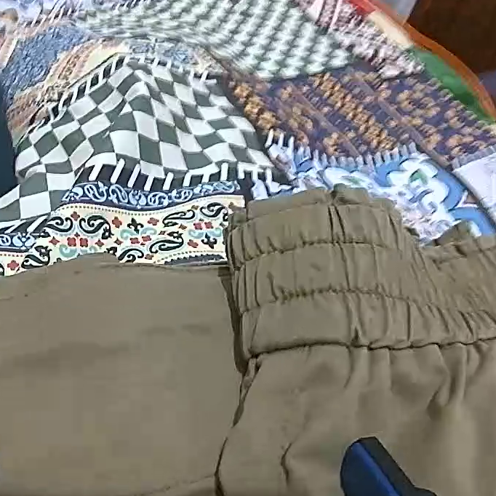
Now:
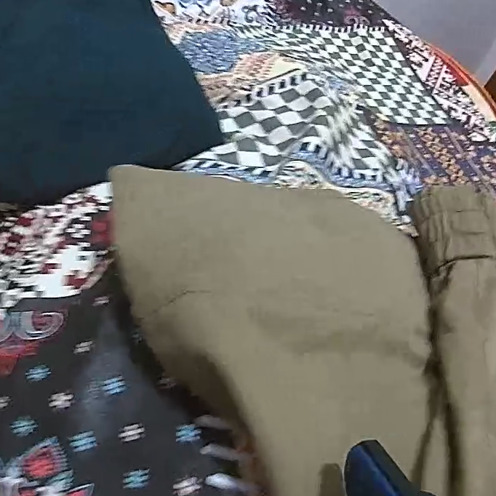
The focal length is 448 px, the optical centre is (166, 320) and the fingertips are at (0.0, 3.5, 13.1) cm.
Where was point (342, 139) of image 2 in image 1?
[165, 134]
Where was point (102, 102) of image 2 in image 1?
out of view
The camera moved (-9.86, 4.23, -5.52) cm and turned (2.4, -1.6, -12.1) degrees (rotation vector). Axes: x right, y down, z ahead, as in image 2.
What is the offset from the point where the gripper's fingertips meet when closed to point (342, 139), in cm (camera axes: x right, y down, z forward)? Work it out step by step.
In image 1: (165, 134)
Lens distortion: too large to triangulate
Depth ≈ 28.0 cm
Right of the camera ≈ 12.4 cm
Down from the camera ≈ -12.8 cm
Offset = (right, down, depth) − fingertips = (12.4, -12.8, 28.0) − (0.0, 3.5, 13.1) = (12.4, -16.3, 14.9) cm
If I closed now, would that point be between the fingertips? no
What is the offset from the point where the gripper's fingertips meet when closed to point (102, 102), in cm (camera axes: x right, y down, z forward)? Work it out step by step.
In image 1: out of view, so can't triangulate
Depth ≈ 29.7 cm
Right of the camera ≈ -4.7 cm
Down from the camera ≈ -15.9 cm
Offset = (right, down, depth) − fingertips = (-4.7, -15.9, 29.7) − (0.0, 3.5, 13.1) = (-4.7, -19.4, 16.6) cm
If I closed now, would that point be between the fingertips? no
